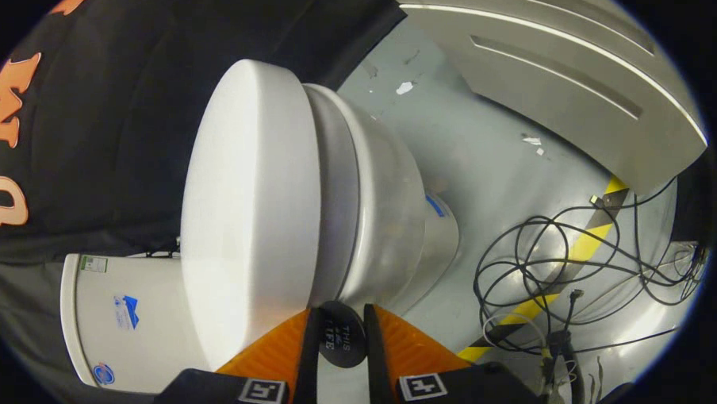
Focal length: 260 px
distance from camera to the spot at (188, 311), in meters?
Maybe 0.381 m.
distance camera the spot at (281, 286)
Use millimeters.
That's 126 mm.
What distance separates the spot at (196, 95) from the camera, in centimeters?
Looks like 60.3 cm.
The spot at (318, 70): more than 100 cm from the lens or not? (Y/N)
N.
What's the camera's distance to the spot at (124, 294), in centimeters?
It's about 32.1 cm away.
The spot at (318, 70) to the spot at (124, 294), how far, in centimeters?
Somewhere around 87.4 cm.
